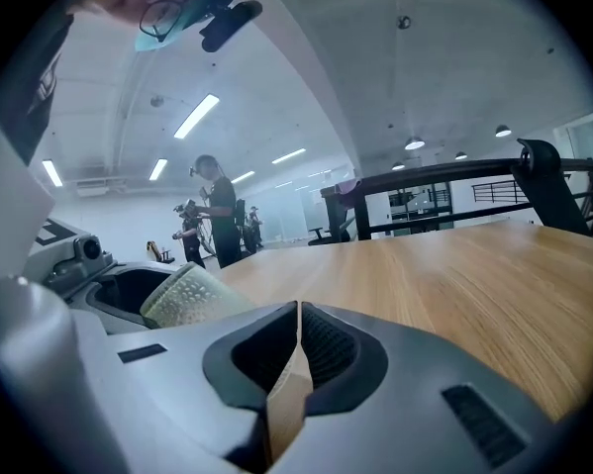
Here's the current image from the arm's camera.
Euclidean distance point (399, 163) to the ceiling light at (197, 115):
6.00 metres
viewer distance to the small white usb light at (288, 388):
Can't see any small white usb light
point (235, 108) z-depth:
2.43 metres
